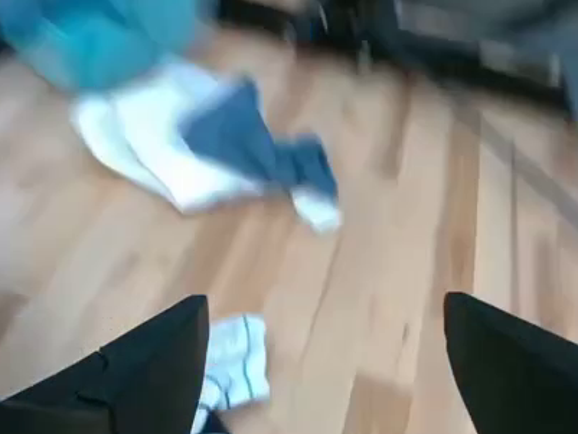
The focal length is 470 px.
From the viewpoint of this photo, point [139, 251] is 41.4 cm away.
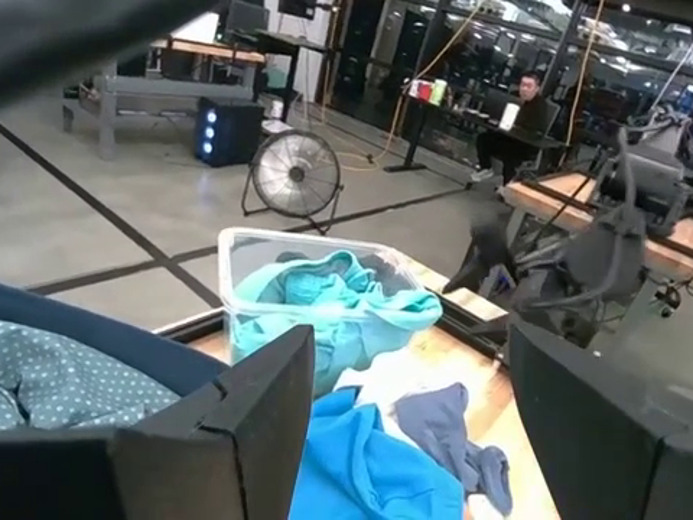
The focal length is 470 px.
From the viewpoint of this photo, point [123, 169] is 336.6 cm away.
